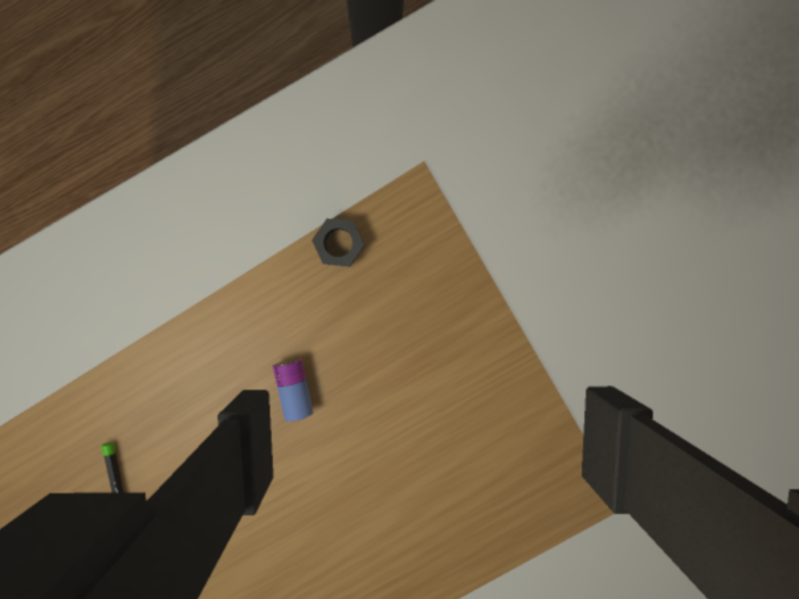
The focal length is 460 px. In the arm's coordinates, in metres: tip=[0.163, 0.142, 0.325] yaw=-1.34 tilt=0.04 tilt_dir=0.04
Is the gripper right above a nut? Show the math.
Nut: at (322, 241)
Where the gripper would land: (394, 316)
Error right in the picture ≈ -0.060 m
Error up in the picture ≈ 0.067 m
Picture right, in the arm's axes = (cos(yaw), sin(yaw)) = (cos(-1.34), sin(-1.34)) = (0.229, -0.973)
Picture up, in the arm's axes = (-sin(yaw), cos(yaw)) = (0.973, 0.229)
Move = error right × picture right + error up × picture up = -0.060 × (0.229, -0.973) + 0.067 × (0.973, 0.229) = (0.051, 0.074) m
Target = tip + move = (0.163, 0.142) + (0.051, 0.074) = (0.214, 0.216) m
Distance to move = √(0.051² + 0.074²) = 0.090 m
Lined up (within 0.02 m)? 0.090 ≥ 0.02, so no
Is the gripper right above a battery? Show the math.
Battery: at (293, 390)
Where the gripper would land: (394, 316)
Error right in the picture ≈ -0.089 m
Error up in the picture ≈ -0.059 m
Picture right, in the arm's axes = (cos(yaw), sin(yaw)) = (cos(-1.34), sin(-1.34)) = (0.229, -0.973)
Picture up, in the arm's axes = (-sin(yaw), cos(yaw)) = (0.973, 0.229)
Move = error right × picture right + error up × picture up = -0.089 × (0.229, -0.973) + (-0.059) × (0.973, 0.229) = (-0.078, 0.073) m
Target = tip + move = (0.163, 0.142) + (-0.078, 0.073) = (0.085, 0.215) m
Distance to move = √((-0.078)² + 0.073²) = 0.107 m
Lined up (within 0.02 m)? 0.107 ≥ 0.02, so no
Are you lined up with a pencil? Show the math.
Pencil: at (111, 467)
Where the gripper would land: (394, 316)
Error right in the picture ≈ -0.262 m
Error up in the picture ≈ -0.134 m
Picture right, in the arm's axes = (cos(yaw), sin(yaw)) = (cos(-1.34), sin(-1.34)) = (0.229, -0.973)
Picture up, in the arm's axes = (-sin(yaw), cos(yaw)) = (0.973, 0.229)
Move = error right × picture right + error up × picture up = -0.262 × (0.229, -0.973) + (-0.134) × (0.973, 0.229) = (-0.190, 0.224) m
Target = tip + move = (0.163, 0.142) + (-0.190, 0.224) = (-0.027, 0.366) m
Distance to move = √((-0.190)² + 0.224²) = 0.294 m
Lined up (within 0.02 m)? 0.294 ≥ 0.02, so no
